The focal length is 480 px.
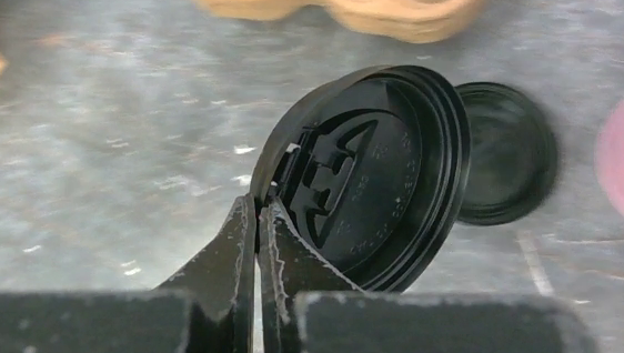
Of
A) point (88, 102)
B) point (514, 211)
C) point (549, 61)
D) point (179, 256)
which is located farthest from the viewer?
point (88, 102)

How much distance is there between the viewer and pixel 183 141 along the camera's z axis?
398 millimetres

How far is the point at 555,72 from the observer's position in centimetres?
34.0

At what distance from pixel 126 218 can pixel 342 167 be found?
296mm

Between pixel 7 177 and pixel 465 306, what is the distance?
506 millimetres

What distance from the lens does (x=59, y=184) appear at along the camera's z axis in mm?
424

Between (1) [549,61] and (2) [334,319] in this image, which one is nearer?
(2) [334,319]

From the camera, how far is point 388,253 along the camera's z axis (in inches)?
7.51

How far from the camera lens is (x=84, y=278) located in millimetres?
413

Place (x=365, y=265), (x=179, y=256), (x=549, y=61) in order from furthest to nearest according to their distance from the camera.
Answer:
(x=179, y=256) > (x=549, y=61) > (x=365, y=265)

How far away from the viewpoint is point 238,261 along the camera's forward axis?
0.092 meters

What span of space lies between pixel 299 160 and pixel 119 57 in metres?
0.330

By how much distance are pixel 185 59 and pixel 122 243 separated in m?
0.169

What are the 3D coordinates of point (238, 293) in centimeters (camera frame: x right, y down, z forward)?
(-1.2, 1.8, 7.6)

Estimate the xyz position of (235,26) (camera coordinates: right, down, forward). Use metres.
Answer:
(-0.064, -0.126, 0.393)

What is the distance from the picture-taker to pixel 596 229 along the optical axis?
0.331 metres

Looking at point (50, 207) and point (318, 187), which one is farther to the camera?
point (50, 207)

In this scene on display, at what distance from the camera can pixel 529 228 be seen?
339 millimetres

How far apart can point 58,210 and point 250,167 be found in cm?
19.2

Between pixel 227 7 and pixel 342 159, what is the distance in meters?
0.208

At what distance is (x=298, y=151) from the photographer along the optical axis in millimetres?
153

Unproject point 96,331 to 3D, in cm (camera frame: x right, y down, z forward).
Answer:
(-1.5, 1.0, 3.2)

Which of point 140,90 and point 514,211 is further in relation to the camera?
point 140,90
